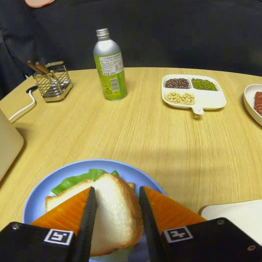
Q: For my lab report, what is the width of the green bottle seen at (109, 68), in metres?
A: About 0.06 metres.
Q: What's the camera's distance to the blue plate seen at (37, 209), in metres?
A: 0.18 metres, roughly.
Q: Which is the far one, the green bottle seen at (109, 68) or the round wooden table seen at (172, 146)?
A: That's the green bottle.
